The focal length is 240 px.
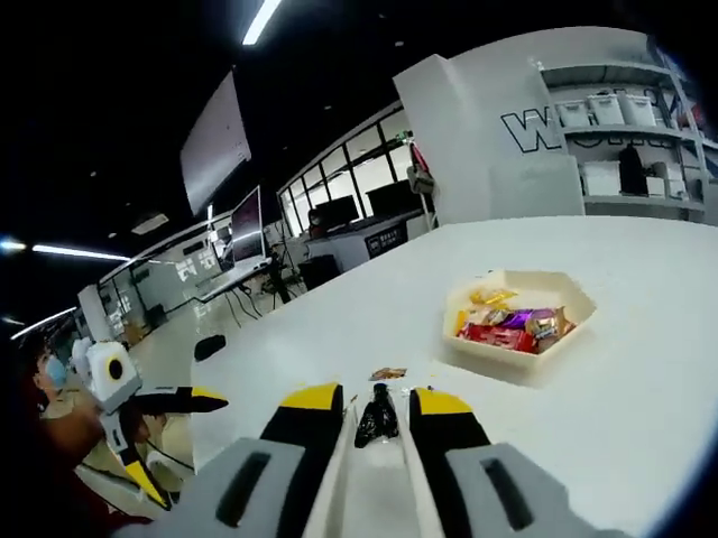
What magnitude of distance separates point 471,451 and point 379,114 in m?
3.97

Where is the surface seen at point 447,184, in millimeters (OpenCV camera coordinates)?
(801, -1037, 2318)

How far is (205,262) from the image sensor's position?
199.62 inches

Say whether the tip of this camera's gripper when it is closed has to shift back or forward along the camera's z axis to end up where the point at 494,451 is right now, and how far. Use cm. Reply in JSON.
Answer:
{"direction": "back", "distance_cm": 8.0}

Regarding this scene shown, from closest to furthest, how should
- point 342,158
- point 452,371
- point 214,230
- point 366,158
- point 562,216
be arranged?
point 452,371 → point 562,216 → point 366,158 → point 342,158 → point 214,230

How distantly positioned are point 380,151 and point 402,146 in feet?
1.44

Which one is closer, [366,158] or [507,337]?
[507,337]

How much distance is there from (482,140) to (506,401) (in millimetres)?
2460

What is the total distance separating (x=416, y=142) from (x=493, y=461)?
9.330 ft

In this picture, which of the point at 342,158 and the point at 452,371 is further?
the point at 342,158

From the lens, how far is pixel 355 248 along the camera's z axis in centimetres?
232.3

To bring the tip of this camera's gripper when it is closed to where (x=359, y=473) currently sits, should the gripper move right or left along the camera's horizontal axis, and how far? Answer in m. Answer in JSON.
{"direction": "left", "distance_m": 0.022}

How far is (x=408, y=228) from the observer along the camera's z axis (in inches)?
93.47

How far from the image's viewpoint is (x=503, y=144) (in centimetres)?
184.7

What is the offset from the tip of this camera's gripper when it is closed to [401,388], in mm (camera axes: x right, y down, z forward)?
(20, 63, 111)

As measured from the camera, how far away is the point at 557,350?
168mm

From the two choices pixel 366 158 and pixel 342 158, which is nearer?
pixel 366 158

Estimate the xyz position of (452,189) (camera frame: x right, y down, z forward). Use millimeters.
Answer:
(855, -969, 2305)

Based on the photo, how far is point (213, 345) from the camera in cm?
45.5

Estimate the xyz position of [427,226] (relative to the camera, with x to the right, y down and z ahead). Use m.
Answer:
(0.609, -0.589, 2.518)

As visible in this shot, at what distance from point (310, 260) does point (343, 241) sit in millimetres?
556

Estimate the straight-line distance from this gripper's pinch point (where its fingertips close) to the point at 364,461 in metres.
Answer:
0.11

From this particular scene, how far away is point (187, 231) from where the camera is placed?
15.635 feet

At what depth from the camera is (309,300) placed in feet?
2.02

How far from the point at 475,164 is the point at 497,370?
2.37 meters

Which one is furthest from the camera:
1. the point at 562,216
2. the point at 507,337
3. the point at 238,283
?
the point at 562,216

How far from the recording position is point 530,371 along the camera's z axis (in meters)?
0.19
